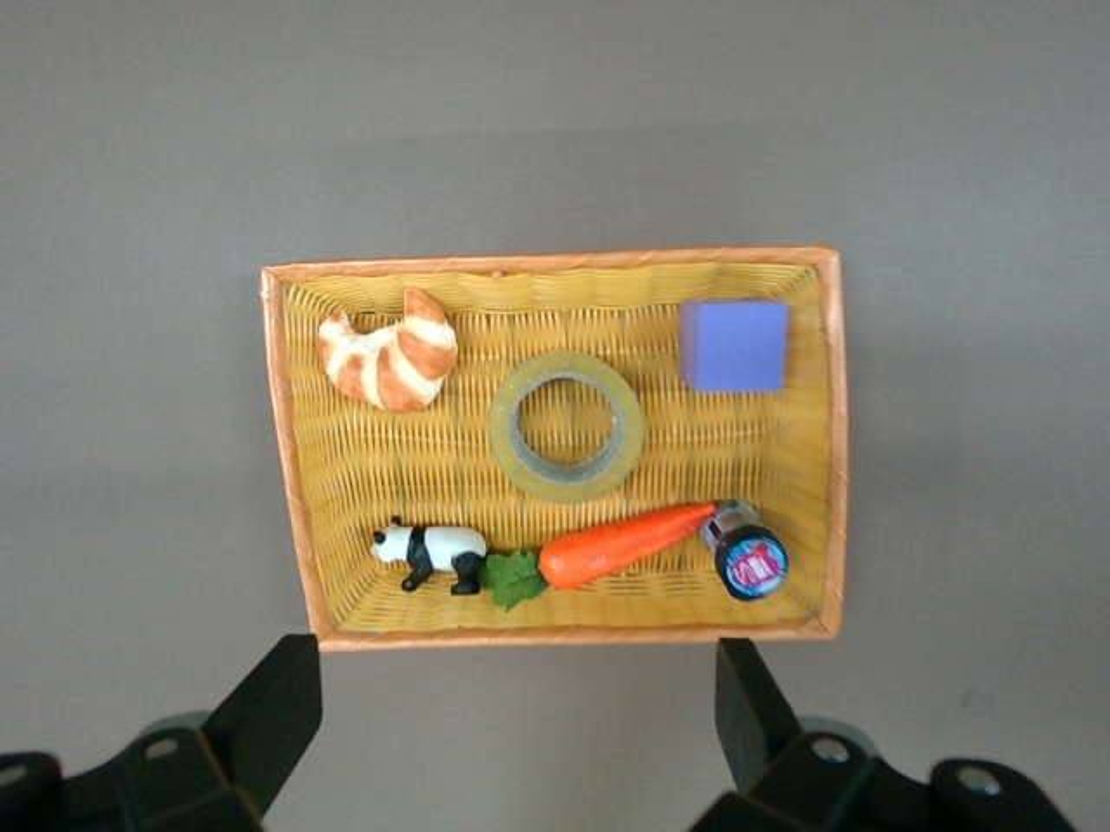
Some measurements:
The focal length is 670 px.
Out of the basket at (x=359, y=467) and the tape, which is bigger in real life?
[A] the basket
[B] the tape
A
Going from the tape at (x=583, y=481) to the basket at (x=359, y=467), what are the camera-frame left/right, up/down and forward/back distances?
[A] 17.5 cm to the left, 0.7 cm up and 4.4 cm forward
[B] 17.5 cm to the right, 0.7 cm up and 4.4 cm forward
A
